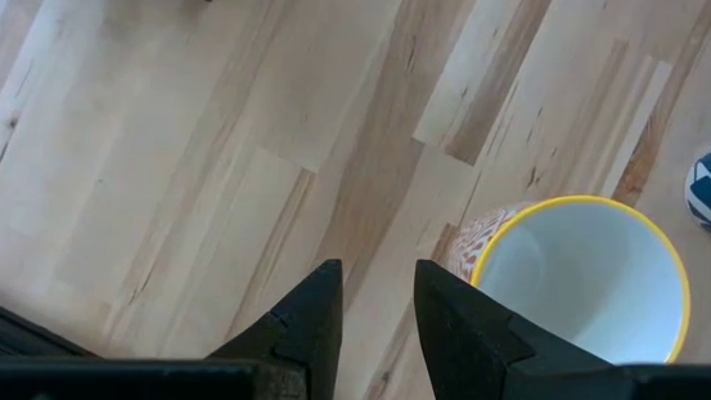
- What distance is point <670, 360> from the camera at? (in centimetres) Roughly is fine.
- 16 centimetres.
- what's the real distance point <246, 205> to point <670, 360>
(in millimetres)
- 230 millimetres.
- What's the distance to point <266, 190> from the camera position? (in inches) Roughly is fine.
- 11 inches.
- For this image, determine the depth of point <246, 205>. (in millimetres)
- 270 millimetres.
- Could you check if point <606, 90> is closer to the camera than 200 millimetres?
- No.
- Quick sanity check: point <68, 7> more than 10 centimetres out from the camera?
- Yes.
